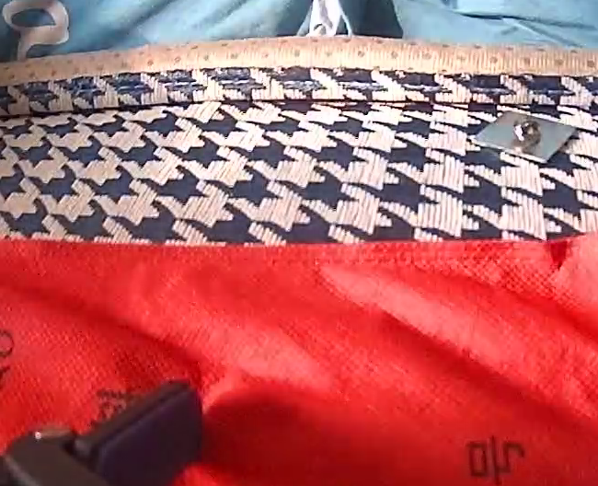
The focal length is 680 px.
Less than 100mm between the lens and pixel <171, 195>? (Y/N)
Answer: N.
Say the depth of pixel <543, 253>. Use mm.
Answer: 173
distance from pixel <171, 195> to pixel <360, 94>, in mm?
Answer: 90
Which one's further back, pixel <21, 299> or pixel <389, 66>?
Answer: pixel <389, 66>
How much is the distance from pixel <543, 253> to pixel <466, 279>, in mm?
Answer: 22
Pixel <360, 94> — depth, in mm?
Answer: 271
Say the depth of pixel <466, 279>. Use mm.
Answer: 171
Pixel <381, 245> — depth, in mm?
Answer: 188
